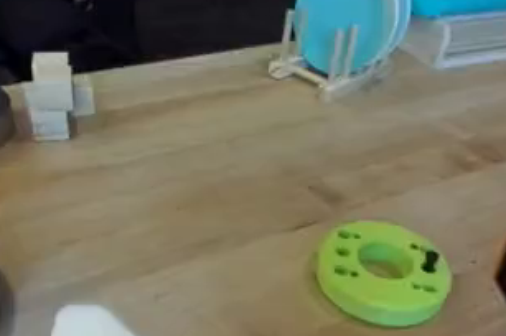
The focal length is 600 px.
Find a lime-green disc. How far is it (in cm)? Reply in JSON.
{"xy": [384, 277], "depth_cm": 42.3}
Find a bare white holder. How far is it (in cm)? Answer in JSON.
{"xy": [340, 81], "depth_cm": 64.2}
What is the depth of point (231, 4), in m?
3.409
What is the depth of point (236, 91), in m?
0.647
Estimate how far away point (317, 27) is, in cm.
66.4
